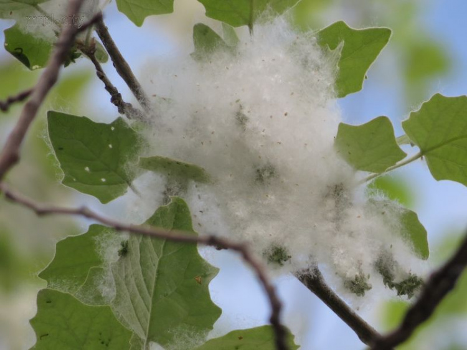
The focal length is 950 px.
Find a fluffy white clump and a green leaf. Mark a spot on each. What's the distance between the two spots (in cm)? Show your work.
Fluffy white clump: at (268, 152), depth: about 40.4 cm
Green leaf: at (164, 282), depth: about 38.3 cm
Difference in the image plane: about 6.8 cm
Depth difference = 40.4 - 38.3 = 2.1 cm
Straight-line distance = sqrt(difference in the image plane^2 + depth difference^2) = sqrt(6.8^2 + 2.1^2) = 7.1 cm
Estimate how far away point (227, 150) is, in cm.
40.5
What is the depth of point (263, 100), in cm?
41.4
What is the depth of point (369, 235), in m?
0.417
